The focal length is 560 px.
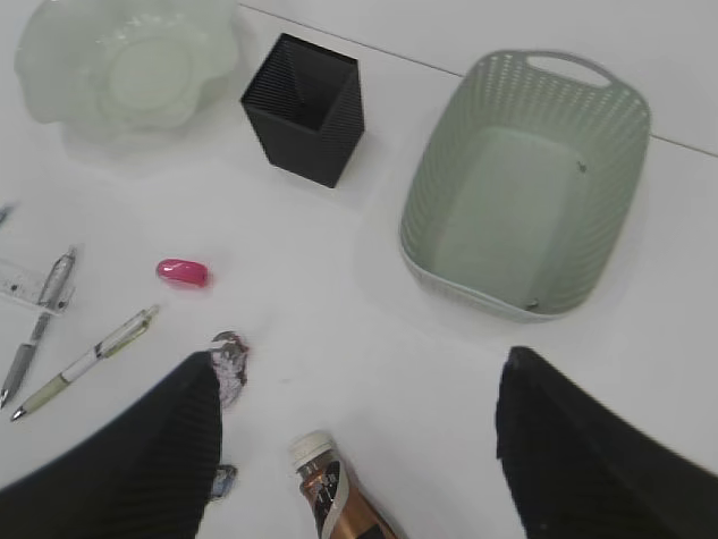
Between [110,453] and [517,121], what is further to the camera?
[517,121]

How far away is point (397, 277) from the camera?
49.8 centimetres

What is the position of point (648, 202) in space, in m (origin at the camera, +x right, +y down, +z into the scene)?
(0.260, -0.060, 0.501)

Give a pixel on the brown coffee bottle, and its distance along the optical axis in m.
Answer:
(336, 496), 0.411 m

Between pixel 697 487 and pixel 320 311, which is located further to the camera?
pixel 320 311

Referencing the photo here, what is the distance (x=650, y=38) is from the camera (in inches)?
21.60

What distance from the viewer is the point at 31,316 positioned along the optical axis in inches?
20.13

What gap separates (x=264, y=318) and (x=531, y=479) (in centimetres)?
41.1

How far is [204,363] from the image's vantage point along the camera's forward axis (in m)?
0.11

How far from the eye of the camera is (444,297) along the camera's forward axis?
19.25 inches

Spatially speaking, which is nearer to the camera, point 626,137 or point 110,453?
point 110,453

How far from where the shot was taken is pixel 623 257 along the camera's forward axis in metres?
0.49

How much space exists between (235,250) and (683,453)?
1.338ft

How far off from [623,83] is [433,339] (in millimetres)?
256

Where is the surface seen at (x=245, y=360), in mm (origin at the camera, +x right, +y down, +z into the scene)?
(-98, 78, 484)

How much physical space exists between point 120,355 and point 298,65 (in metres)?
0.30

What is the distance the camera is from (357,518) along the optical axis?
15.89 inches

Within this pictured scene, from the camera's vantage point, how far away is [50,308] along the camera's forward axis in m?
0.51
